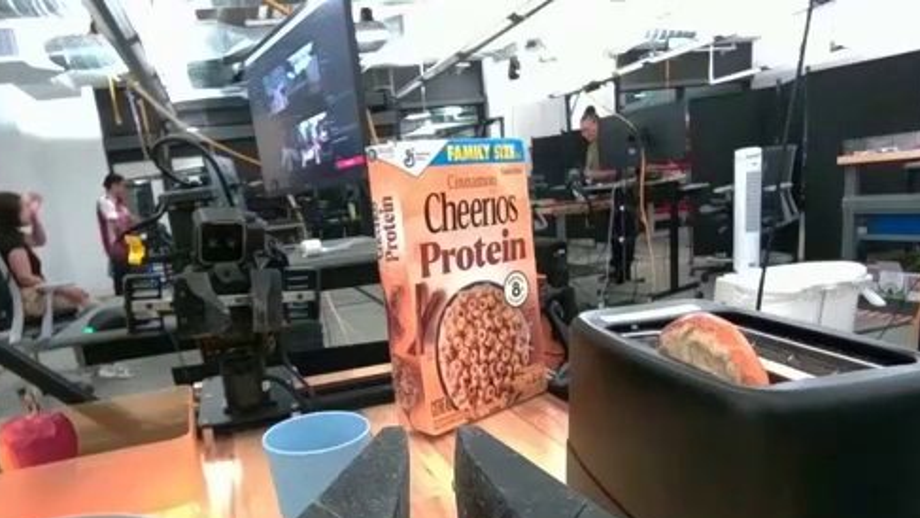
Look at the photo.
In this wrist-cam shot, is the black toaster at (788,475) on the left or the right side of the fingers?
right
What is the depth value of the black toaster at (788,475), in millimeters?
273
